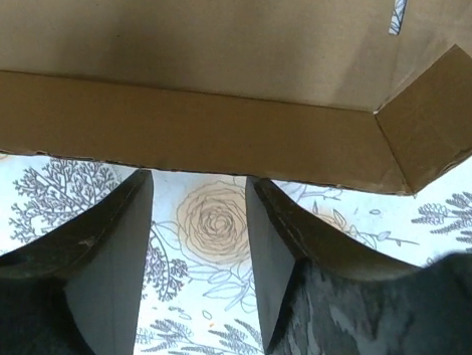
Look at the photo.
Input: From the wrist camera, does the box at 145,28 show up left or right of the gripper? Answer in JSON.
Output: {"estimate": "left"}
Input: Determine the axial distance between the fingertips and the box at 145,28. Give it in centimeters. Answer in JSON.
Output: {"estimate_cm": 5.4}
